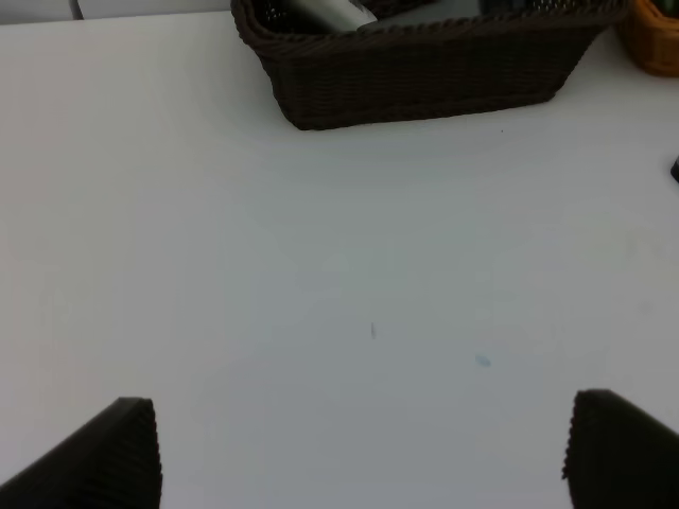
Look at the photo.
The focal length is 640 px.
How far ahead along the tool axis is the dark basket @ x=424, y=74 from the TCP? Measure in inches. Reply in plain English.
The gripper's remaining advance to be level with the dark basket @ x=424, y=74 is 16.4 in.

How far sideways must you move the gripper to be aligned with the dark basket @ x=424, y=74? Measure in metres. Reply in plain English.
Seen from the wrist camera, the dark basket @ x=424, y=74 is offset from the fingertips by 0.061 m to the right.

